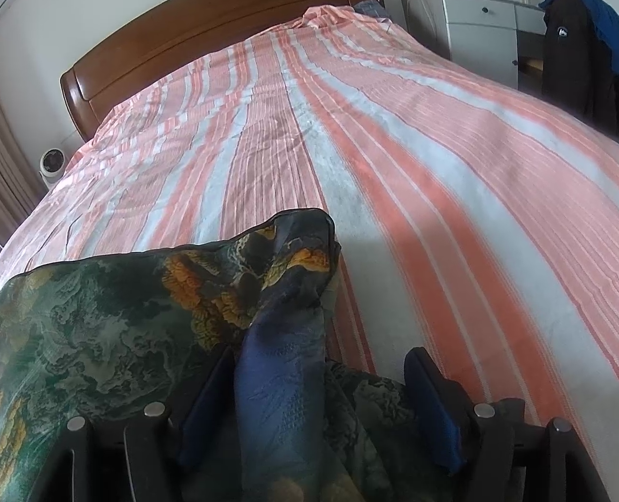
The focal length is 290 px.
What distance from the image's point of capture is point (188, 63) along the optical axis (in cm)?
114.4

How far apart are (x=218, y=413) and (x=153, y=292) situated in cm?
6.7

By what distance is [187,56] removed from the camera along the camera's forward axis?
1119 mm

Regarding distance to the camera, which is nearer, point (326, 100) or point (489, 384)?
point (489, 384)

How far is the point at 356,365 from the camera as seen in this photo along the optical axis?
0.119 metres

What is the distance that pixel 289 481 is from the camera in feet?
0.194

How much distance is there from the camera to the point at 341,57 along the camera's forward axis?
78.2 centimetres

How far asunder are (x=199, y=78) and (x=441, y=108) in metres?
1.065

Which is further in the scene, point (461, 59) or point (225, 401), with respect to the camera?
point (461, 59)

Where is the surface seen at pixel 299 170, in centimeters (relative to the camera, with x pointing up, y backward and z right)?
(7.3, -25.9, -0.9)

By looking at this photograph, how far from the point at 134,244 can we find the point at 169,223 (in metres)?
0.045

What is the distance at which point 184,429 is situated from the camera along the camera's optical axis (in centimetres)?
6.0

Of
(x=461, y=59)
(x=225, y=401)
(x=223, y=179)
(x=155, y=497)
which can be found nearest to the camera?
(x=155, y=497)

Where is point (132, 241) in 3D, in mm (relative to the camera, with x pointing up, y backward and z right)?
(13, -266, -184)

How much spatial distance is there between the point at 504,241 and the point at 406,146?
0.441 ft

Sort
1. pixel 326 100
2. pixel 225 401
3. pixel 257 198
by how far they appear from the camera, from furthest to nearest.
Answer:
1. pixel 326 100
2. pixel 257 198
3. pixel 225 401

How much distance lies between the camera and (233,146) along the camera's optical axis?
1.229ft

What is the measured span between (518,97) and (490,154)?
0.189 metres

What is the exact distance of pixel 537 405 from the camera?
0.077 meters

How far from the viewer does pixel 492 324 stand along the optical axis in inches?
4.25

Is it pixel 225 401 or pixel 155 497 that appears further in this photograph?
pixel 225 401

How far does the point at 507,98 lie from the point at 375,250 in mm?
290

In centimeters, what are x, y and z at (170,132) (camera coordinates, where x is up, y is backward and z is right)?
(29.2, -60.9, -33.6)
